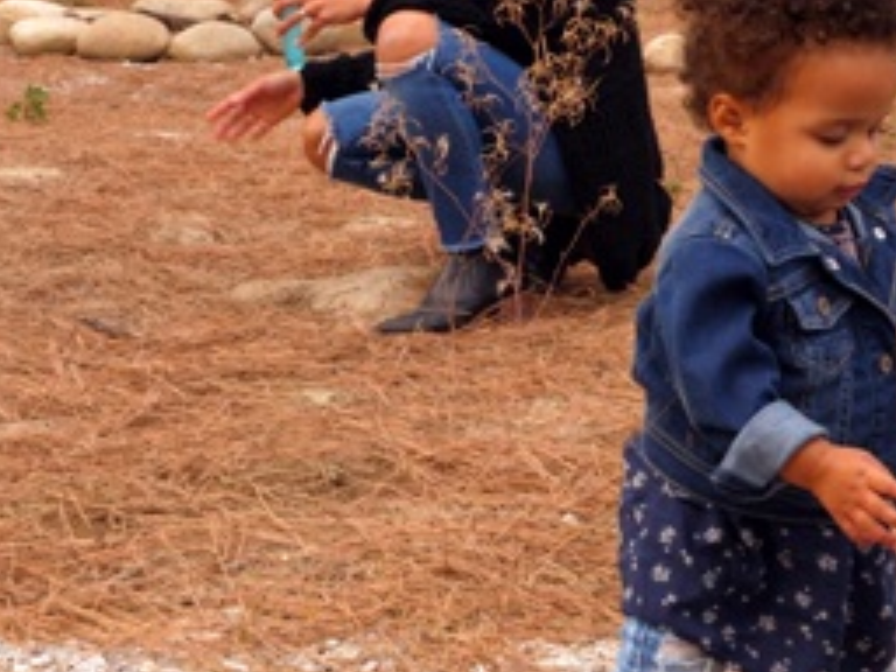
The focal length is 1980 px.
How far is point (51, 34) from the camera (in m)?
8.766
